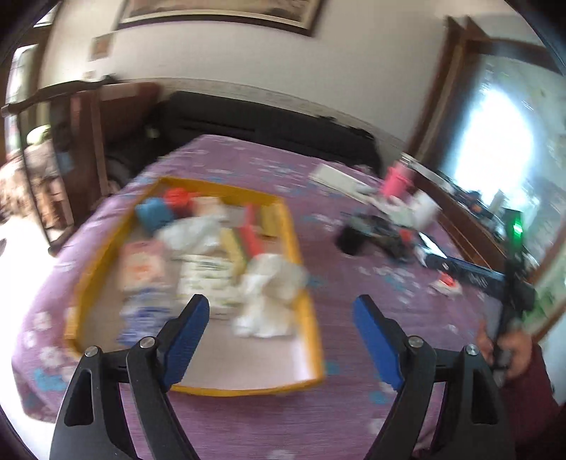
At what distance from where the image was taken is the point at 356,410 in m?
0.162

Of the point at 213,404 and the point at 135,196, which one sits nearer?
the point at 213,404

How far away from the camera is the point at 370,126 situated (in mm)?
1668

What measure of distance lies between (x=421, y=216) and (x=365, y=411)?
1.877 ft

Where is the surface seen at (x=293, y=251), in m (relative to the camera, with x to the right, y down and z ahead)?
(0.016, 0.018, 0.286)

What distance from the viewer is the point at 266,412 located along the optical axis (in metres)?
0.147

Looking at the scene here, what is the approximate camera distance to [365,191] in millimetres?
659

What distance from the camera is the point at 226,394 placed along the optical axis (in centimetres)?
13.0

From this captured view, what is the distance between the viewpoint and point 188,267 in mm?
226

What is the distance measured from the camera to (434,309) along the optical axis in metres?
0.325

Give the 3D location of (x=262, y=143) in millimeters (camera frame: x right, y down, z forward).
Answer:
(-141, -683, 1470)

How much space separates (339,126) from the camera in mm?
1601

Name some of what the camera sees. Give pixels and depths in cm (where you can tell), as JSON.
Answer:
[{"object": "yellow tray", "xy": [294, 240]}, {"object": "purple bedsheet", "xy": [276, 418], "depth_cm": 14.5}]

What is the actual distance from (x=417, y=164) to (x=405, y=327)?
5.047ft

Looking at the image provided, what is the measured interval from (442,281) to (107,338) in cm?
57.5

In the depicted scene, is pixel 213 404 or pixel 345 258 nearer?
pixel 213 404

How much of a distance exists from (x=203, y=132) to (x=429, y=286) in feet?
5.292

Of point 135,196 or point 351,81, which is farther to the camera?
point 351,81
